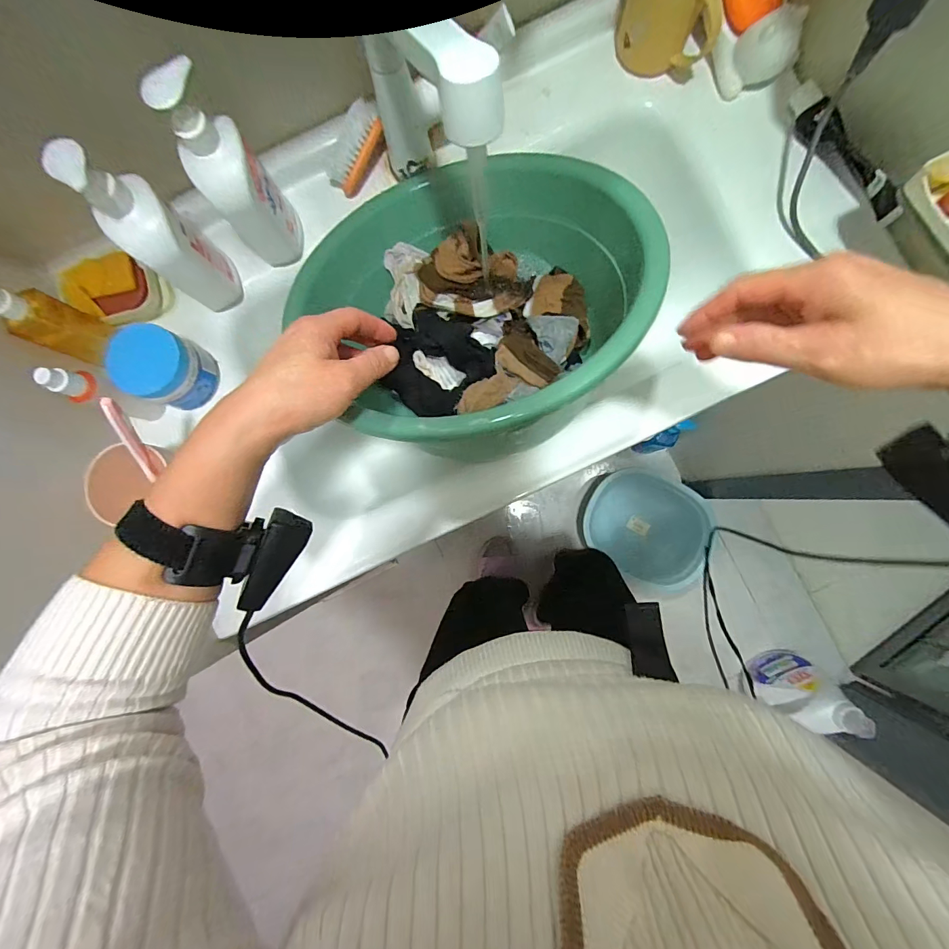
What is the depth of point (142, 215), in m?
0.391
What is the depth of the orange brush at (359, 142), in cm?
48.6
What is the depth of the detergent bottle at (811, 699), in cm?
106.0
